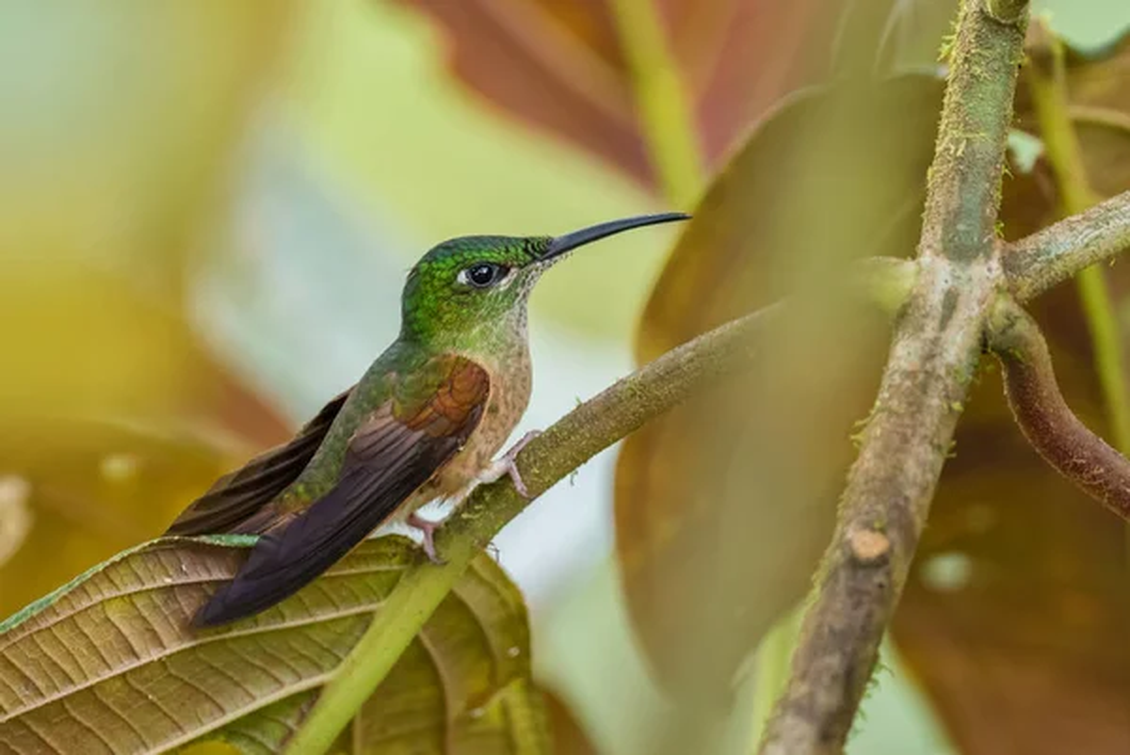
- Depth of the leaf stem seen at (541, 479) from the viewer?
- Close to 341mm.
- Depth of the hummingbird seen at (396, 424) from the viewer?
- Close to 424mm.
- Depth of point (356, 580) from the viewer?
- Close to 380mm.
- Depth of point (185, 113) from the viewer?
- Close to 613mm.
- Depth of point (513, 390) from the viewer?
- Close to 466mm.
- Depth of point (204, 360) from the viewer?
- Close to 569mm.
